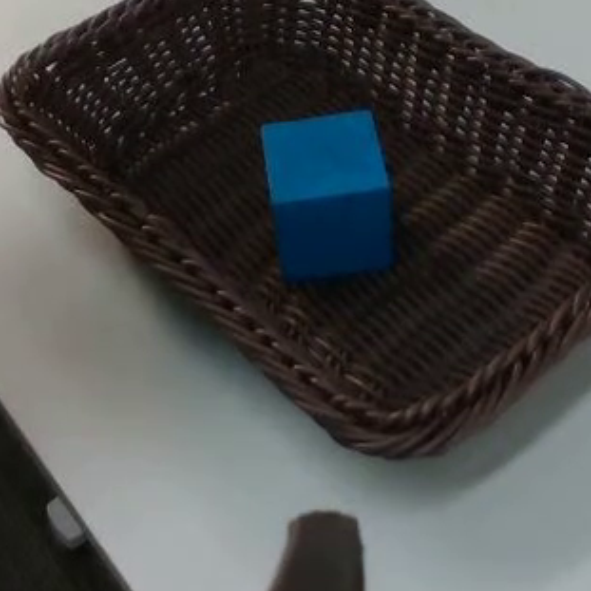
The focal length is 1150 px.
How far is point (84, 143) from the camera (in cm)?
56.6
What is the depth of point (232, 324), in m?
0.442
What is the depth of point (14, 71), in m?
0.546
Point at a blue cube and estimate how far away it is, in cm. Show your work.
Position in the image: (331, 190)
Edges: (319, 117), (343, 277)
Apparent span = √((343 − 319)² + (277 − 117)²) = 162 px
Actual span ≈ 7.0 cm
Distance from the camera = focal length × actual span ÷ apparent span = 1150 × 7.0 ÷ 162 = 49.7 cm
